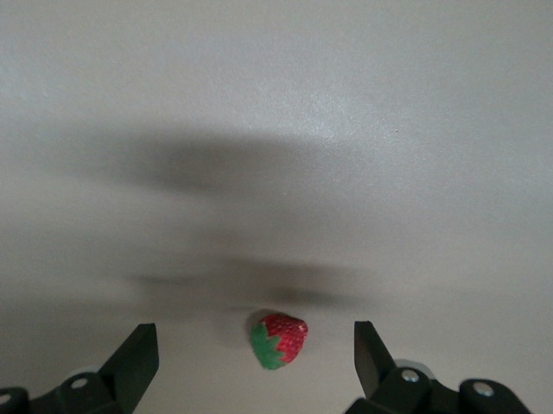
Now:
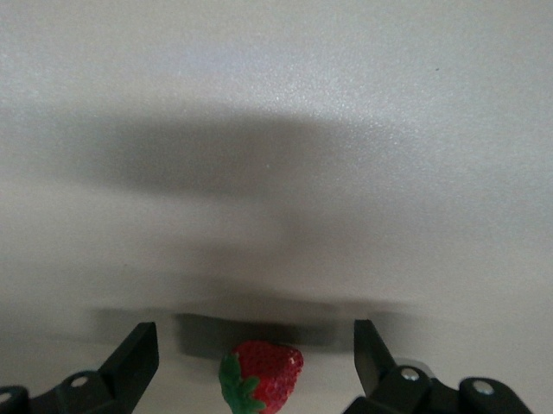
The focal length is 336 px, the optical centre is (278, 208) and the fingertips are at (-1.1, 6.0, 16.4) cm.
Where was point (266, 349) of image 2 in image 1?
[283, 320]
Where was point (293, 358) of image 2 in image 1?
[301, 326]
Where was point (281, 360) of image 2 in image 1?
[293, 327]
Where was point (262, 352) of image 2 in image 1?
[280, 322]
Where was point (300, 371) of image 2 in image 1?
[306, 335]
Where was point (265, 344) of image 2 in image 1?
[282, 317]
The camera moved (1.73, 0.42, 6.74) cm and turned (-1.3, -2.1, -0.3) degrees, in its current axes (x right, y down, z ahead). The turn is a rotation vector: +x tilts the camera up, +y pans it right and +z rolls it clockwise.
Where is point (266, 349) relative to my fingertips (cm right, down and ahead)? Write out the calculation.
Same point in image 1: (283, 320)
Lens distortion: small
Without the rotation = (283, 320) rotated by (1.3, 2.1, 0.3) degrees = (295, 312)
Shift in y = 312 - 349 = -37 px
Pixels from centre = 312 - 208 = 104 px
Depth = (focal length · move down - pixels from centre · move ahead) / shift = (336 · 0.42 - 104 · 6.74) / (-37) = (141.12 - 700.96) / (-37) = -559.84 / (-37) = 15.1 cm
Right of the camera = (x - centre x) · depth / focal length = (266 - 278) · 15.1 / 336 = -0.5 cm
Down from the camera = (y - centre y) · depth / focal length = (349 - 208) · 15.1 / 336 = 6.3 cm
From the fingertips = (right, down, depth) - fingertips = (-0.5, 6.3, 15.1) - (-1.1, 6.0, 16.4) = (0.6, 0.3, -1.3) cm
Would the fingertips close on that exact spot? yes
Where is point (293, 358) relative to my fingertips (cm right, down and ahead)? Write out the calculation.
Same point in image 1: (301, 326)
Lens distortion: small
Without the rotation = (301, 326) rotated by (1.3, 2.1, 0.3) degrees = (313, 318)
Shift in y = 318 - 358 = -40 px
Pixels from centre = 318 - 208 = 110 px
Depth = (focal length · move down - pixels from centre · move ahead) / shift = (336 · 0.42 - 110 · 6.74) / (-40) = (141.12 - 741.4) / (-40) = -600.28 / (-40) = 15.0 cm
Right of the camera = (x - centre x) · depth / focal length = (293 - 278) · 15.0 / 336 = 0.7 cm
Down from the camera = (y - centre y) · depth / focal length = (358 - 208) · 15.0 / 336 = 6.7 cm
From the fingertips = (right, down, depth) - fingertips = (0.7, 6.7, 15.0) - (-1.1, 6.0, 16.4) = (1.8, 0.7, -1.4) cm
Would the fingertips close on that exact spot? yes
